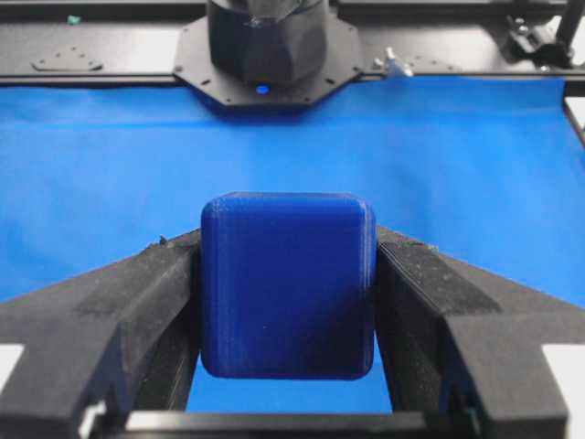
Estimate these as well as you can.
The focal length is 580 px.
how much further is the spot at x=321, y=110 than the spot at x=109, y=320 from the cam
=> Around 19.2 inches.
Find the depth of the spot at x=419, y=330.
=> Around 4.4 inches.
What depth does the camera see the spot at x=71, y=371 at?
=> Around 3.5 inches.
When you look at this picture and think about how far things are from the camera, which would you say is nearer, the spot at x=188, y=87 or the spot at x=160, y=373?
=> The spot at x=160, y=373.
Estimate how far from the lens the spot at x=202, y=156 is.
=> Around 21.4 inches.
